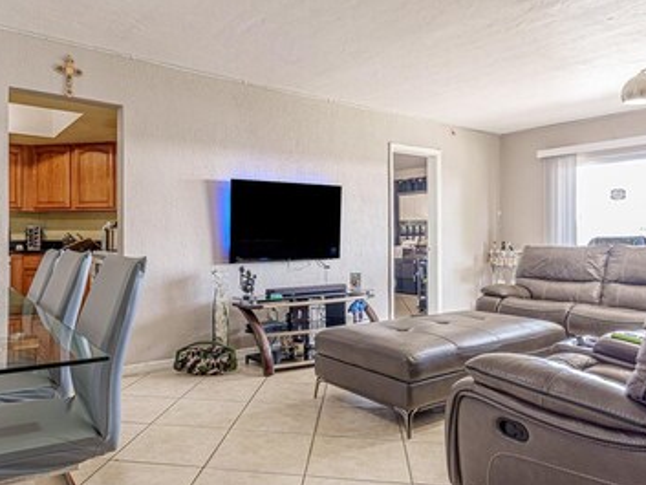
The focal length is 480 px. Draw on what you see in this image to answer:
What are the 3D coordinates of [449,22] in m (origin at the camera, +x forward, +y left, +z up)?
(3.17, -0.79, 1.41)

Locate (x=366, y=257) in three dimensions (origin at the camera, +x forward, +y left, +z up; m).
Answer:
(5.16, -0.43, -0.15)

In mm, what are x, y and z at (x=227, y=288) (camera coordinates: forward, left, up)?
(4127, 840, -392)

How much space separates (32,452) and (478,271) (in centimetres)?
596

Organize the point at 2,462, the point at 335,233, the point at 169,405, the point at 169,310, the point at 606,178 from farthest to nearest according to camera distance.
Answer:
1. the point at 606,178
2. the point at 335,233
3. the point at 169,310
4. the point at 169,405
5. the point at 2,462

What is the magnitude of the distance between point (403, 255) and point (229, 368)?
179 inches

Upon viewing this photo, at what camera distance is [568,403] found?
163 cm

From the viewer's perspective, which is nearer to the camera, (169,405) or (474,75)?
(169,405)

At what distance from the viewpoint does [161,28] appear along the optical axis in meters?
3.07

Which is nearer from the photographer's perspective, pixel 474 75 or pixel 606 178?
pixel 474 75

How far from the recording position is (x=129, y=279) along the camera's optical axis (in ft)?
4.59

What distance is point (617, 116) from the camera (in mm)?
5698

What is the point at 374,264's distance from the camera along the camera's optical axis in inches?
206

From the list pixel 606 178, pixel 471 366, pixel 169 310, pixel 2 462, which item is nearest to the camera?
pixel 2 462

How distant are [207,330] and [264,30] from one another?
238 centimetres

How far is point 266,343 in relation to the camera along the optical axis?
3.74 m

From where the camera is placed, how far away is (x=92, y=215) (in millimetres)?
5667

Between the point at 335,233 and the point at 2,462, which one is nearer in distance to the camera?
the point at 2,462

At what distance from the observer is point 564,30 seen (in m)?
3.34

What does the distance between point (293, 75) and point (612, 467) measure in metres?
3.50

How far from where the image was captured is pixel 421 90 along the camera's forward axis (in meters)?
4.63

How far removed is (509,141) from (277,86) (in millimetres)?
3689

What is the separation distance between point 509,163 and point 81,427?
251 inches
